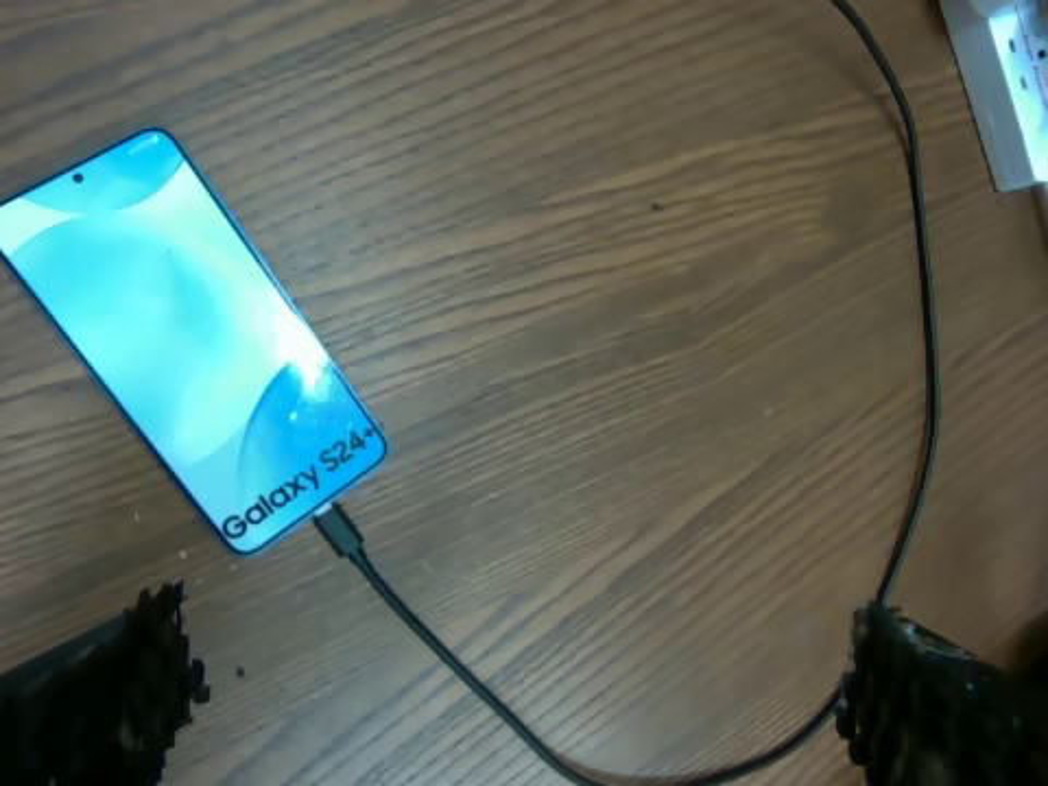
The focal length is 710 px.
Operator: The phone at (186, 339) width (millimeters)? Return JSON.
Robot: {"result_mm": 76}
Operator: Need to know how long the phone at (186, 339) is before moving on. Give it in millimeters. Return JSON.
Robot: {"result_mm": 157}
